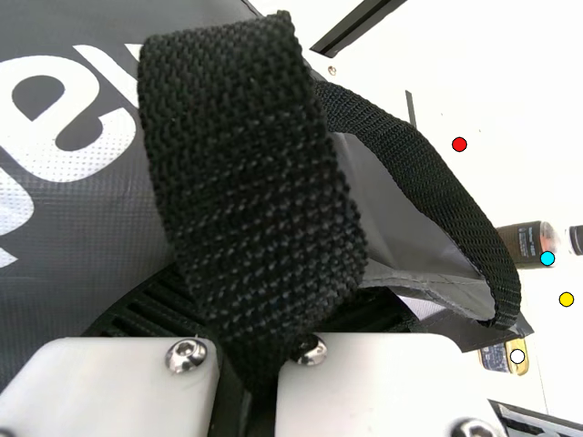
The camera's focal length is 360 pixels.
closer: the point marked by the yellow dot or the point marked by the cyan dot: The point marked by the cyan dot.
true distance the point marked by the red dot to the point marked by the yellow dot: 328 mm.
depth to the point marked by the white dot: 509 mm.
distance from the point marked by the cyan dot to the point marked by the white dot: 159 mm.
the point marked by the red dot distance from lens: 621 mm.
